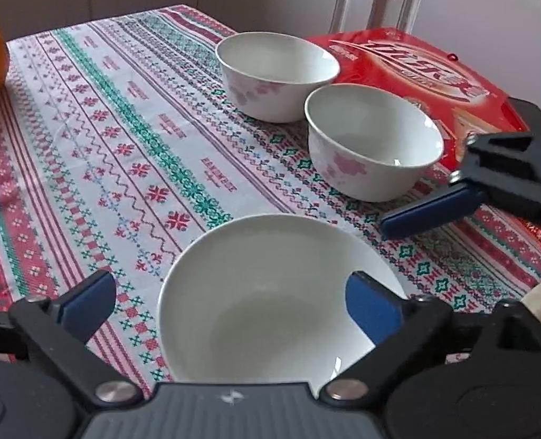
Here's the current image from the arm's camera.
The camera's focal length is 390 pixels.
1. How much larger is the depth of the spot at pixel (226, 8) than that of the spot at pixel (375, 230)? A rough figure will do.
About 79 cm.
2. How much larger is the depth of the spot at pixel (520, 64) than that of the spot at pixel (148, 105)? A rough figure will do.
About 25 cm.
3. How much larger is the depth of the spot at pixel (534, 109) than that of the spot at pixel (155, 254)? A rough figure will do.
About 27 cm.
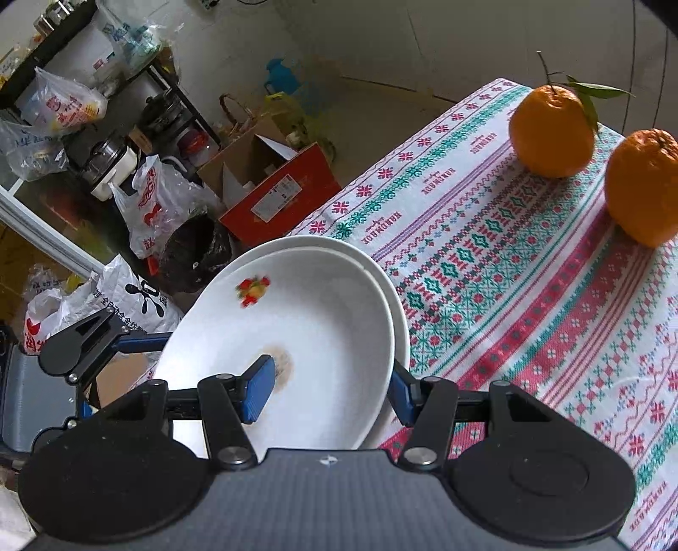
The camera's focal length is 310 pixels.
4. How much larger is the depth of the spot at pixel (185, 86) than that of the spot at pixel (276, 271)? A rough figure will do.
About 96 cm.
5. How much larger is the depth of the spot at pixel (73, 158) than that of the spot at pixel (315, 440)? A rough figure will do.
About 87 cm.
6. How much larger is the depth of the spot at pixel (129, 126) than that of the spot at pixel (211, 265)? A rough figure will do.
About 21 cm.
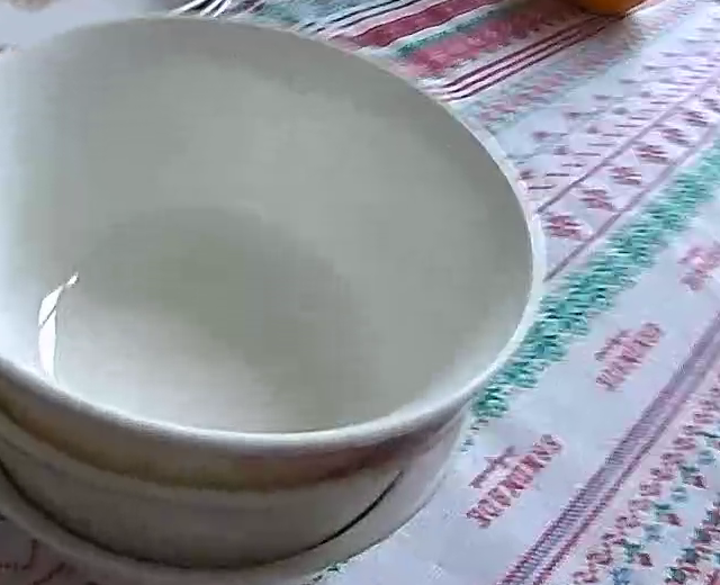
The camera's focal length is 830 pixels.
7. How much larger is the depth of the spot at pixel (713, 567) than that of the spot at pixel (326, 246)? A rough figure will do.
About 4 cm.
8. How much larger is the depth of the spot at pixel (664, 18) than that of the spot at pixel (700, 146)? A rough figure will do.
About 9 cm.
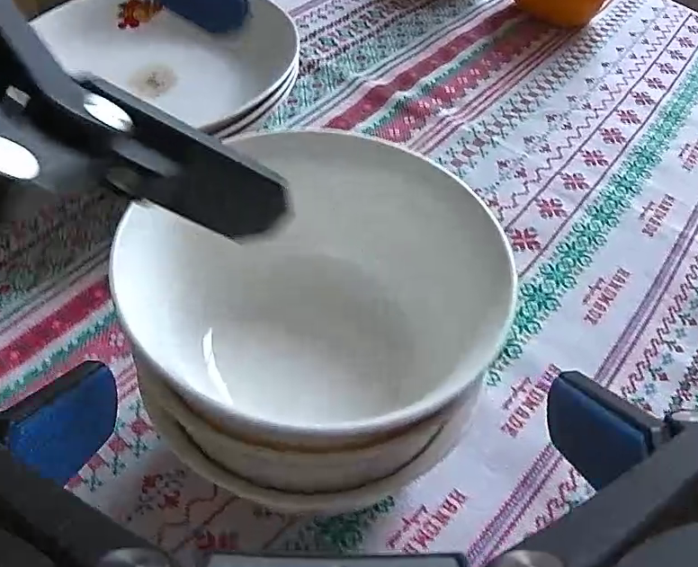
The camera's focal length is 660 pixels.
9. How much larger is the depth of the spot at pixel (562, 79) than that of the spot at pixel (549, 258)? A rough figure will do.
About 10 cm.
